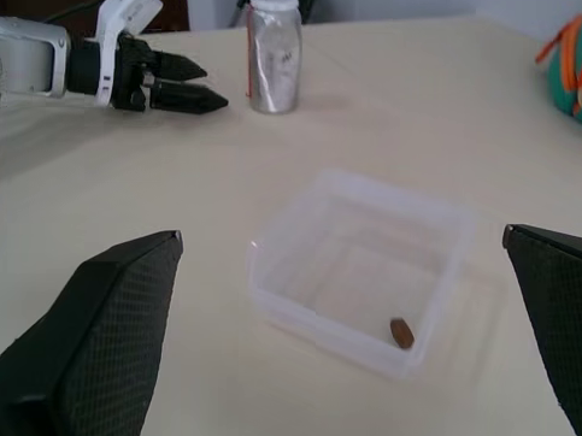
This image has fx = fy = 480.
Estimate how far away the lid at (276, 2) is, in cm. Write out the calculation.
Actual span ≈ 4.4 cm
Opposite edges: (251, 2), (298, 2)
Span in the image = 298 - 251 = 47 px
Depth = focal length * actual span / span in the image = 480 * 4.4 / 47 = 44.9 cm
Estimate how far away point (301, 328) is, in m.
0.254
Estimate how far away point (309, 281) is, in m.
0.295
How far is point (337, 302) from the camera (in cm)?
28.0
